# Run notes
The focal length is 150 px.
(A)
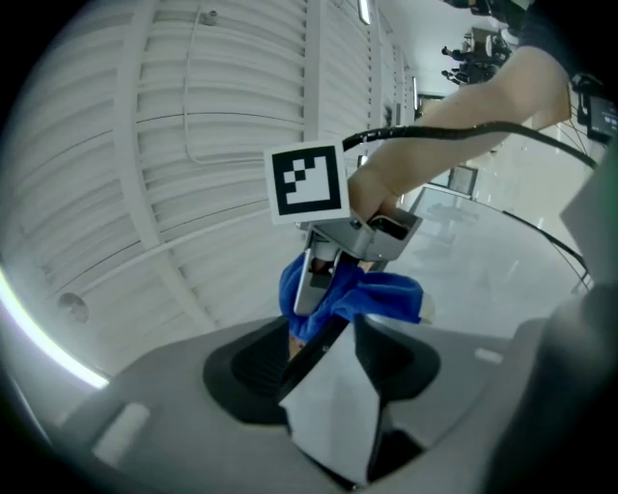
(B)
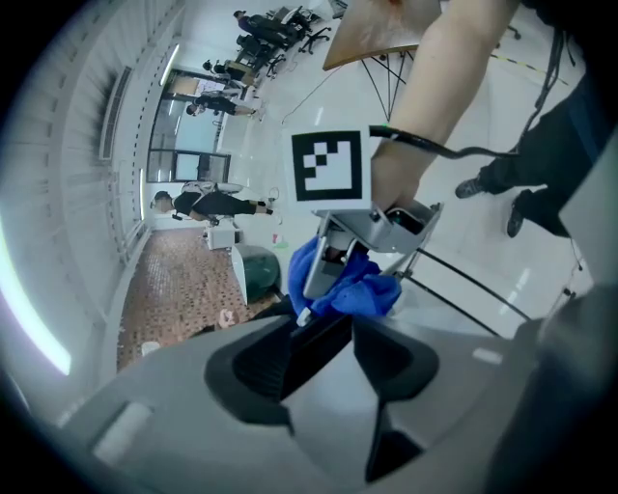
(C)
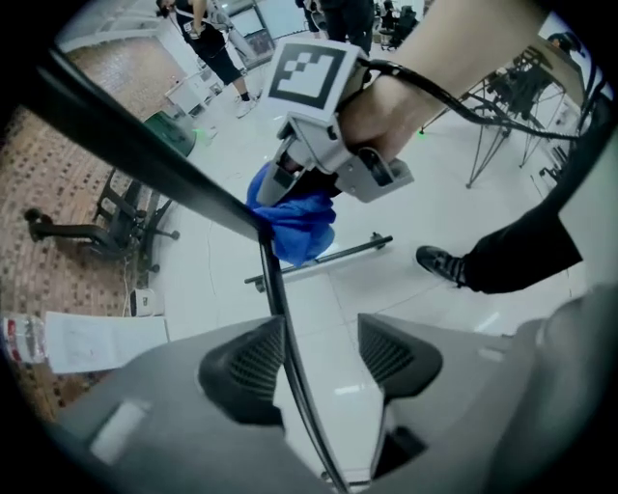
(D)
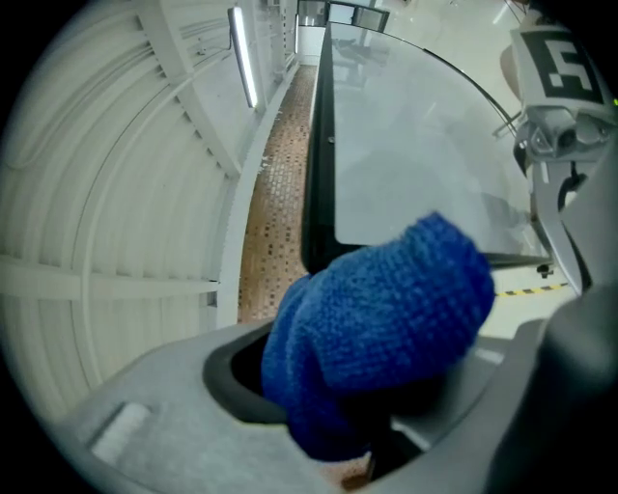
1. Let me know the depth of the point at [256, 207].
142.2 centimeters
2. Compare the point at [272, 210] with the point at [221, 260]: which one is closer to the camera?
the point at [221, 260]
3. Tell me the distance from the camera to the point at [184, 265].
94.4 centimeters
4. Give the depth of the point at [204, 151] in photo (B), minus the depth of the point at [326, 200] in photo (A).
268.3 centimeters
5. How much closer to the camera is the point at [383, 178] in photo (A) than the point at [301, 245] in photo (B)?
147.2 centimeters
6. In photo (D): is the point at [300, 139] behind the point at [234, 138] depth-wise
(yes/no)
yes
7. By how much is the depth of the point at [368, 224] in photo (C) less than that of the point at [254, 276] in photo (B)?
107.3 centimeters
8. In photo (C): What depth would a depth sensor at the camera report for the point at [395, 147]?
10.9 centimeters
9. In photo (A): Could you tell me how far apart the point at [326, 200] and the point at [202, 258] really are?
123.7 centimeters
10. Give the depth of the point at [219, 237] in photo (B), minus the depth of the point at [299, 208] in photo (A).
272.7 centimeters
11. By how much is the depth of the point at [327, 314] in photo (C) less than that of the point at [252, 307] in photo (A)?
95.0 centimeters
